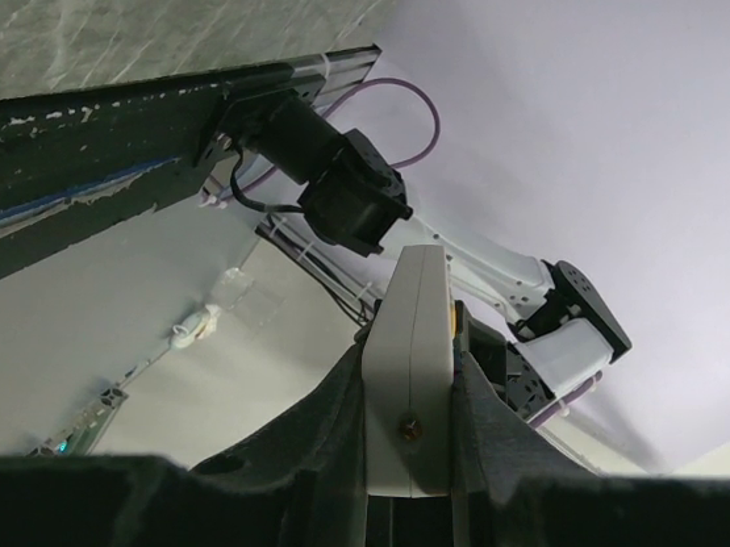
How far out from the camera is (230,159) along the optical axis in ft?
1.795

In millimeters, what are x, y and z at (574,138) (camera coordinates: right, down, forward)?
(279, -180, 732)

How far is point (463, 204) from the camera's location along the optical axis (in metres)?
0.821

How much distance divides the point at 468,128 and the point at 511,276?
0.292m

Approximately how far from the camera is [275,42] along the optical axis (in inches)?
18.02

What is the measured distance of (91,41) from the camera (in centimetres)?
27.8

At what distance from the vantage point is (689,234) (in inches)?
29.03

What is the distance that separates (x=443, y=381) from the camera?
0.116 metres

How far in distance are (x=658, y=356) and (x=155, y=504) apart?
0.937 m

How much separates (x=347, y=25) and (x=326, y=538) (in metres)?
0.578

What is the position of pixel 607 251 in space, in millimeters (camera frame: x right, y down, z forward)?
(350, -32, 784)

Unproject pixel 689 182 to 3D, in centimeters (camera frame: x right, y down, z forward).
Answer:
(43.1, -12.2, 70.7)

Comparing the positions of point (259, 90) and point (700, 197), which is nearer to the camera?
point (259, 90)

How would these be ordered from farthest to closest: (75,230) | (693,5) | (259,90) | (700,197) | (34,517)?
(700,197), (693,5), (259,90), (75,230), (34,517)

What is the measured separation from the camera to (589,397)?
907 mm

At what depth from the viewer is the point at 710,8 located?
2.037ft

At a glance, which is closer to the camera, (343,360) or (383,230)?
(343,360)

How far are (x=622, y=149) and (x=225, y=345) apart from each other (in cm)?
89.4

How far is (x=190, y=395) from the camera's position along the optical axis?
1.372 meters

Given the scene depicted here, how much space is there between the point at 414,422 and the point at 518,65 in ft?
2.282

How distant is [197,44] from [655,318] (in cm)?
73.0

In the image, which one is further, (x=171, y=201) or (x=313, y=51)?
(x=313, y=51)

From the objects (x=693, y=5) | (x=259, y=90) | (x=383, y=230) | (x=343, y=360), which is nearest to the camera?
(x=343, y=360)
